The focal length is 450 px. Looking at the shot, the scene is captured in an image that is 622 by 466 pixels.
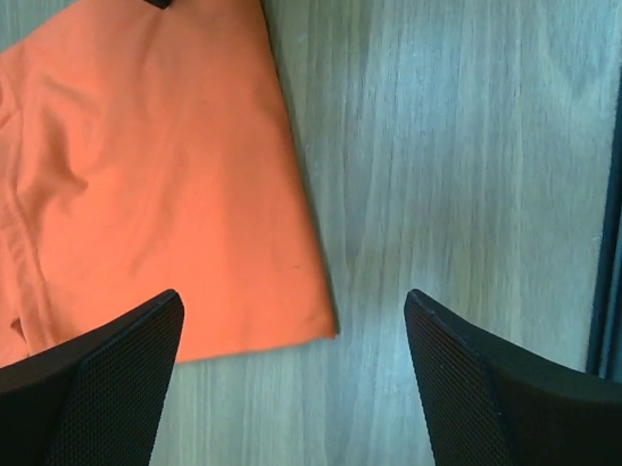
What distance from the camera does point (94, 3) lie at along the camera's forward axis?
10.98 inches

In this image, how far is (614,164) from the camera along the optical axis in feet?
0.603

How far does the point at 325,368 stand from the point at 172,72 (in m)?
0.188

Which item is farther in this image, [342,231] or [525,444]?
[342,231]

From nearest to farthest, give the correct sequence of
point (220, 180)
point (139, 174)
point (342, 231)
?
1. point (342, 231)
2. point (220, 180)
3. point (139, 174)

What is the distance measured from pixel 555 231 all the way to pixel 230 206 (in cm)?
16.5

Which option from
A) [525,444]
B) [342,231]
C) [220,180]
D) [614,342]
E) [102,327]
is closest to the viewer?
[525,444]

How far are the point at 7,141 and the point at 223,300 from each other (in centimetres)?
19.2

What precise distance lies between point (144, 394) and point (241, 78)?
0.175m

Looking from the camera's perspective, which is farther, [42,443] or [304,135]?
[304,135]

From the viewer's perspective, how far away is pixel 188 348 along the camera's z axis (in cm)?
26.7

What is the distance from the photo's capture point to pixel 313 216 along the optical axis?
238mm

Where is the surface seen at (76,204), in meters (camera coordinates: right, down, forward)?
(-0.152, -0.019, 0.287)

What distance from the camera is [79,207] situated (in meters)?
0.287

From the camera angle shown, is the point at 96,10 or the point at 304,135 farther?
the point at 96,10

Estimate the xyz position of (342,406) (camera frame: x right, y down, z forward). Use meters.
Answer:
(0.017, 0.092, 0.234)

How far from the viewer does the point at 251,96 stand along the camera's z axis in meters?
0.237

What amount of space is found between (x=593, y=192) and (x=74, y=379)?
199 millimetres

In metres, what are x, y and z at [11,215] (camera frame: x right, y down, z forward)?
(-0.203, -0.012, 0.300)

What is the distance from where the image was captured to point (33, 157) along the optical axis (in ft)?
0.929

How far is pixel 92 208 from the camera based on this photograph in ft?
0.937

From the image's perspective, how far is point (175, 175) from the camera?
263 millimetres

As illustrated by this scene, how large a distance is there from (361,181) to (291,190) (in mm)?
37
